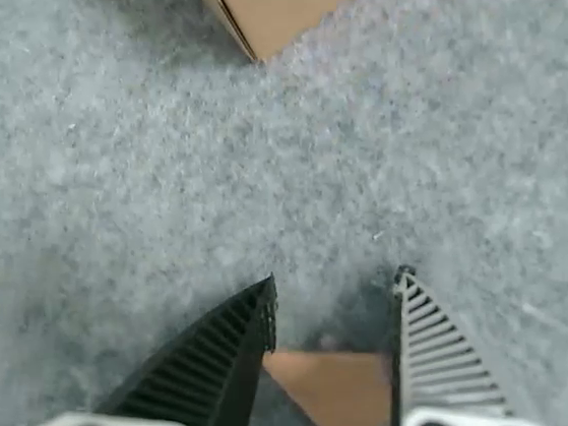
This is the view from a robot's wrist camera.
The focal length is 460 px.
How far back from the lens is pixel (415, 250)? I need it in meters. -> ~0.122 m
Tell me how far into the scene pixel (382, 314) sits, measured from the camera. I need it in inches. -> ~4.7 in
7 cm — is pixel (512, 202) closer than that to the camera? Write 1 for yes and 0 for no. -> 0
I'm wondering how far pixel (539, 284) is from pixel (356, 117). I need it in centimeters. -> ~6.5 cm
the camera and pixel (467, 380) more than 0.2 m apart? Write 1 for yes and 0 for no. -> 0
